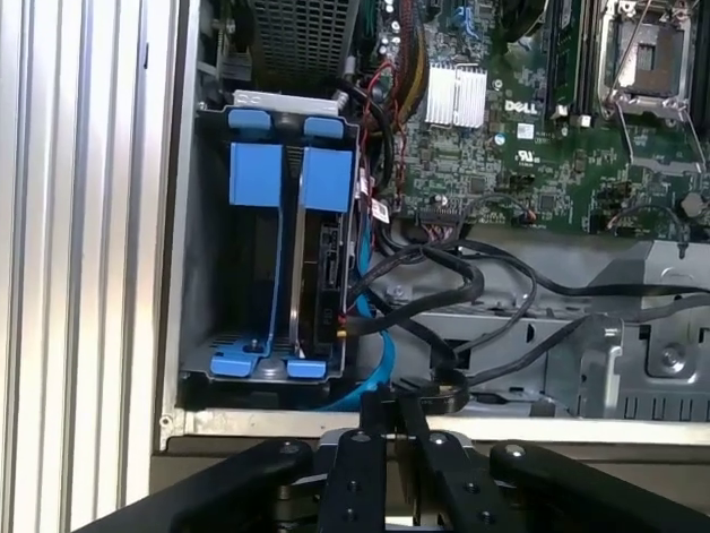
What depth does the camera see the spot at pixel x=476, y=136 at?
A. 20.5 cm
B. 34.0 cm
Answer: B
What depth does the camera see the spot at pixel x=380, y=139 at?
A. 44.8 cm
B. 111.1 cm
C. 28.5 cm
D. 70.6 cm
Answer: C
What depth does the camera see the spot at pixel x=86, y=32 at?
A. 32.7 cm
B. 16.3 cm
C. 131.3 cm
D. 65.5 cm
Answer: A
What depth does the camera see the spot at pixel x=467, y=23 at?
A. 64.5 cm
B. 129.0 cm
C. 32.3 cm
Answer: C
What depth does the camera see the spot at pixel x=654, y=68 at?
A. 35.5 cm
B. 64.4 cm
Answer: A
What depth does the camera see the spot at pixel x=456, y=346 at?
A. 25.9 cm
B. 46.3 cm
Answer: A
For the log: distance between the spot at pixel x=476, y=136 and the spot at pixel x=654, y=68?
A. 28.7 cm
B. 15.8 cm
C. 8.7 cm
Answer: B
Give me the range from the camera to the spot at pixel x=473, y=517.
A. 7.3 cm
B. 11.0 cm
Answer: A
